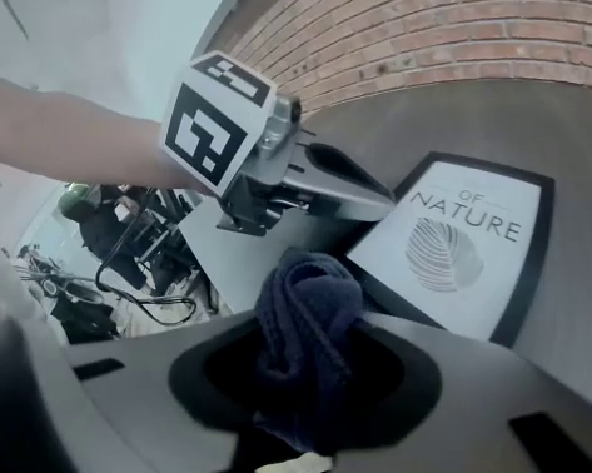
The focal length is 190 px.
The camera is separated from the bunched dark blue cloth at pixel (306, 319) by 8.5 centimeters.
The camera is separated from the spot at pixel (245, 55) by 76.8 centimeters.
The camera is separated from the spot at pixel (250, 168) by 11.7 centimeters.
The camera is separated from the spot at pixel (382, 244) by 16.3 centimeters.
The camera is separated from the spot at pixel (424, 178) by 18.6 centimeters.
The camera is separated from the spot at pixel (263, 49) by 68.6 centimeters.
From the viewpoint of this photo, the spot at pixel (334, 73) is 60.9 centimeters away.
